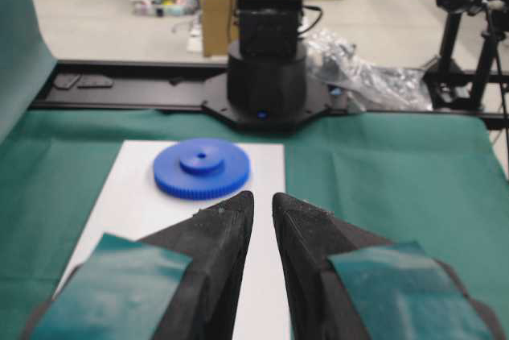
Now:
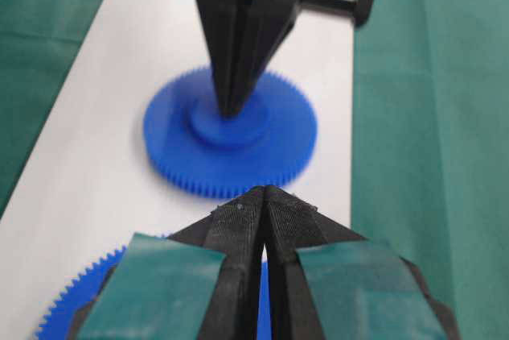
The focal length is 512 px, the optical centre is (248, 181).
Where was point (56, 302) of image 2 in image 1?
out of view
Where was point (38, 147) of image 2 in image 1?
out of view
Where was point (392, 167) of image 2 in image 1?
out of view
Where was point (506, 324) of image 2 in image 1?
out of view
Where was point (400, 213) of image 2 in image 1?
out of view
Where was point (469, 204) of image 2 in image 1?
out of view
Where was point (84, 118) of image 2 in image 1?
out of view
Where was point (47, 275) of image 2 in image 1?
out of view
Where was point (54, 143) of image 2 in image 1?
out of view
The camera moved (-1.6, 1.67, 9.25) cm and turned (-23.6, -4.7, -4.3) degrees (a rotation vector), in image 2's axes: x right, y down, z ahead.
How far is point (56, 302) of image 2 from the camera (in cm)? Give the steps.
Match in image 1: out of view, so can't triangulate
Depth by eye ≈ 26.4 cm
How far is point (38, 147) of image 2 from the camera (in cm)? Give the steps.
Match in image 1: out of view, so can't triangulate
Depth by eye ≈ 33.8 cm
